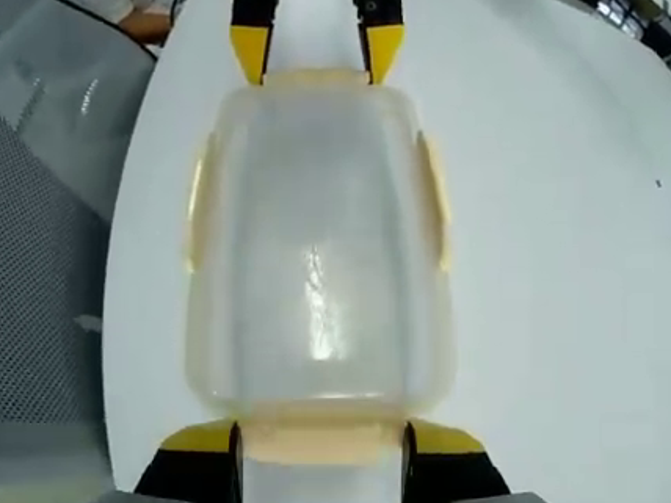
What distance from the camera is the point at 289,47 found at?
302 mm

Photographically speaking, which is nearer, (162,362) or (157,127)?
(162,362)

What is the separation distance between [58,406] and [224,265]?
0.168m

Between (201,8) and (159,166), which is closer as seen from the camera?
(159,166)

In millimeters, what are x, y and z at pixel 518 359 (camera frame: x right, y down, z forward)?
(124, 69, 190)

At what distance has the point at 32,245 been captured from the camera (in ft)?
0.572

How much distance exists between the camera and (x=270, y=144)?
0.219m

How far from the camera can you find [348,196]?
0.675 feet

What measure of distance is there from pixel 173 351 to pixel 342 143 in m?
0.179

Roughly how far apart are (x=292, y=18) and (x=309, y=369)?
1.271 feet

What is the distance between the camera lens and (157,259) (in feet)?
0.701

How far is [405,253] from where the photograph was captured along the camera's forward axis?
0.634 feet

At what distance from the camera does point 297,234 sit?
0.196 m

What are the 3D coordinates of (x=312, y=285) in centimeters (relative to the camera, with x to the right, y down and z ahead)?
(-1.2, 1.9, 18.2)

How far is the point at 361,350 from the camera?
169mm

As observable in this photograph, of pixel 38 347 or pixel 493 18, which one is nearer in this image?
pixel 38 347

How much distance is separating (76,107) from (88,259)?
153mm
